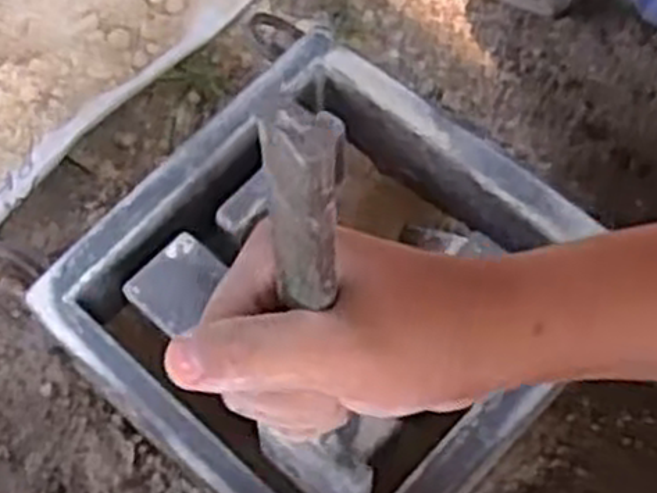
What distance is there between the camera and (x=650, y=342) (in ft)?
1.232

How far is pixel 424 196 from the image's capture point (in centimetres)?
65.7

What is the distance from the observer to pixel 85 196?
28.79 inches

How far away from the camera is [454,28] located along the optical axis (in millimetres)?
798

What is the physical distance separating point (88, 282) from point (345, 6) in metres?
0.329

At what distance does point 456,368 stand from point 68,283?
11.37 inches

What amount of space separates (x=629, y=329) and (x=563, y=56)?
1.483 feet

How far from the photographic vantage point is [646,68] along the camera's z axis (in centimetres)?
78.1

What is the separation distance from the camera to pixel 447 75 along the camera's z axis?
0.776 m

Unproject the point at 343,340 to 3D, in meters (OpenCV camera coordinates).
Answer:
(0.004, 0.030, 0.335)

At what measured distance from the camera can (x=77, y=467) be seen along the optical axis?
2.148 feet

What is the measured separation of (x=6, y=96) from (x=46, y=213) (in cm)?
9.2

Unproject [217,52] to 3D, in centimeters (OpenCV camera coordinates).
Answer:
(-8.3, -14.3, 77.9)

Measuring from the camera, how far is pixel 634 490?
65.0 centimetres

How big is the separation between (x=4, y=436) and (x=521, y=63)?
0.447 m

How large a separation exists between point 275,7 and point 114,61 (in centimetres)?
13.1

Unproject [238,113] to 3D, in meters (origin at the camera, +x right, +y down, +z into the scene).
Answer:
(-0.053, -0.077, 0.613)

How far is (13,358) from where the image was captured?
679 mm
